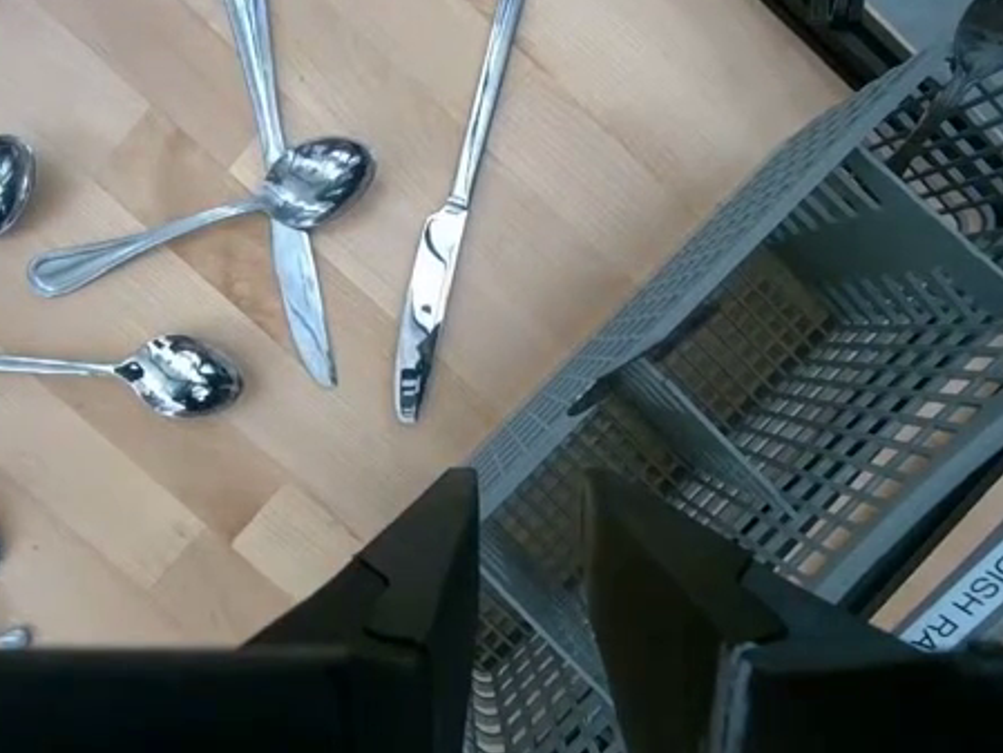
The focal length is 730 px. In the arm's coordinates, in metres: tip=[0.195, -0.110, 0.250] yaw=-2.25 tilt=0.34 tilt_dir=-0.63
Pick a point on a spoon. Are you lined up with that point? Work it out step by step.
Spoon: at (320, 173)
Spot straight below the gripper: (493, 409)
Error right in the picture ≈ -0.081 m
Error up in the picture ≈ 0.110 m
Picture right, in the arm's axes = (cos(yaw), sin(yaw)) = (cos(-2.25), sin(-2.25)) = (-0.628, -0.778)
Picture up, in the arm's axes = (-sin(yaw), cos(yaw)) = (0.778, -0.628)
Move = error right × picture right + error up × picture up = -0.081 × (-0.628, -0.778) + 0.110 × (0.778, -0.628) = (0.136, -0.006) m
New position = tip + move = (0.195, -0.110) + (0.136, -0.006) = (0.331, -0.116) m
Length of the move = √(0.136² + (-0.006)²) = 0.136 m
Lined up (within 0.02 m)? 0.136 ≥ 0.02, so no
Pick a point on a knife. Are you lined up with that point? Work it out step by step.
Knife: at (434, 264)
Spot straight below the gripper: (493, 409)
Error right in the picture ≈ -0.030 m
Error up in the picture ≈ 0.072 m
Picture right, in the arm's axes = (cos(yaw), sin(yaw)) = (cos(-2.25), sin(-2.25)) = (-0.628, -0.778)
Picture up, in the arm's axes = (-sin(yaw), cos(yaw)) = (0.778, -0.628)
Move = error right × picture right + error up × picture up = -0.030 × (-0.628, -0.778) + 0.072 × (0.778, -0.628) = (0.075, -0.022) m
New position = tip + move = (0.195, -0.110) + (0.075, -0.022) = (0.270, -0.132) m
Length of the move = √(0.075² + (-0.022)²) = 0.078 m
Lined up (within 0.02 m)? 0.078 ≥ 0.02, so no
